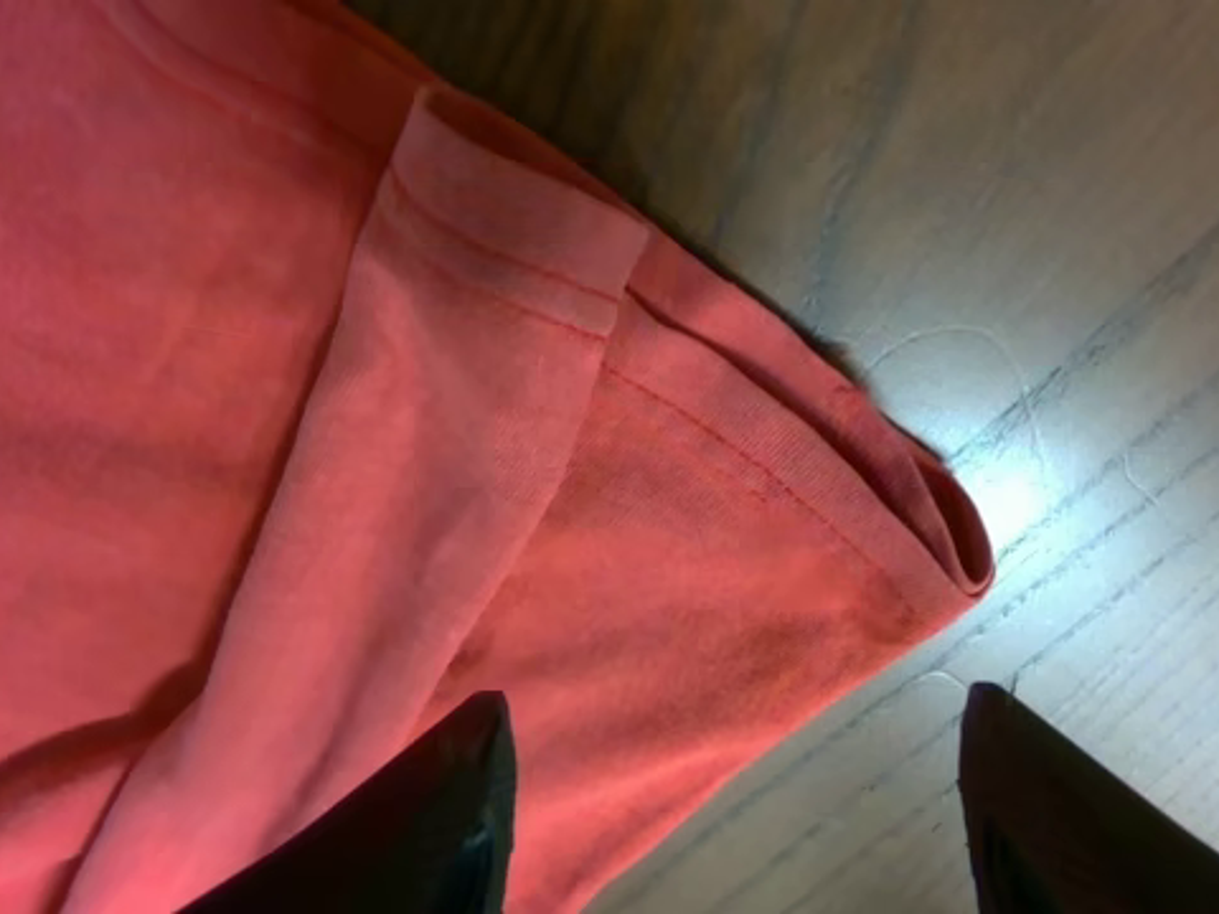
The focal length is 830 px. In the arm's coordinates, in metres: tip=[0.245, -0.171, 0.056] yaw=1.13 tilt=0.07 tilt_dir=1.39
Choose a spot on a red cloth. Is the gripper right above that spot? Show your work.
Red cloth: at (387, 453)
Going straight down, the gripper lands at: (709, 500)
Error right in the picture ≈ -0.057 m
Error up in the picture ≈ 0.012 m
Picture right, in the arm's axes = (cos(yaw), sin(yaw)) = (cos(1.13), sin(1.13)) = (0.427, 0.904)
Picture up, in the arm's axes = (-sin(yaw), cos(yaw)) = (-0.904, 0.427)
Move = error right × picture right + error up × picture up = -0.057 × (0.427, 0.904) + 0.012 × (-0.904, 0.427) = (-0.035, -0.046) m
Goal = tip + move = (0.245, -0.171) + (-0.035, -0.046) = (0.210, -0.217) m
Length of the move = √((-0.035)² + (-0.046)²) = 0.058 m
Lined up (within 0.02 m)? 0.058 ≥ 0.02, so no
